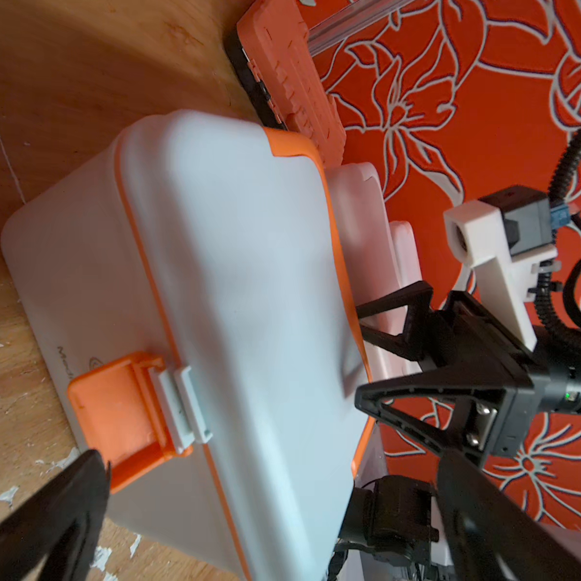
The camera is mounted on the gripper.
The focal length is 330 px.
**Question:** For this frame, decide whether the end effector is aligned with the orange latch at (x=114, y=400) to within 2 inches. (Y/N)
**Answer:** N

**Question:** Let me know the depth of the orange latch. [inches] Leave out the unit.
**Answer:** 5.2

